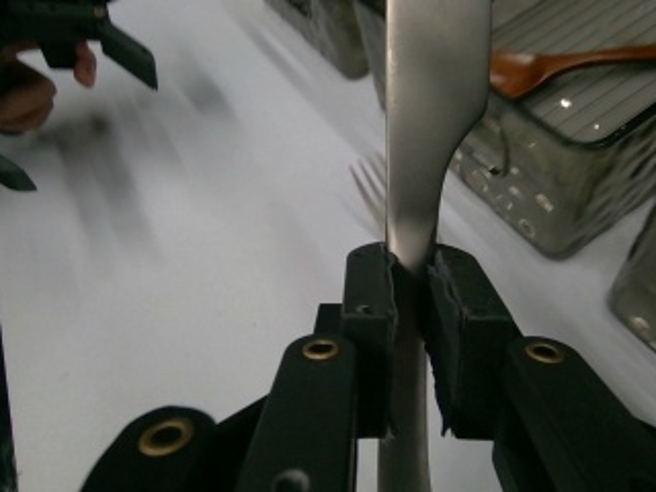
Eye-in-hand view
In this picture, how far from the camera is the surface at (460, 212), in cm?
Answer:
22.2
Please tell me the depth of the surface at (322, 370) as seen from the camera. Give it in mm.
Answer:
64
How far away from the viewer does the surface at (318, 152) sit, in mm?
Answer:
274
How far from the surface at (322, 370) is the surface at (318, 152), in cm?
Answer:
22.3
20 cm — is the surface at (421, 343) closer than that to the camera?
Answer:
Yes
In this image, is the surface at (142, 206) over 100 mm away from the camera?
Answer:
Yes
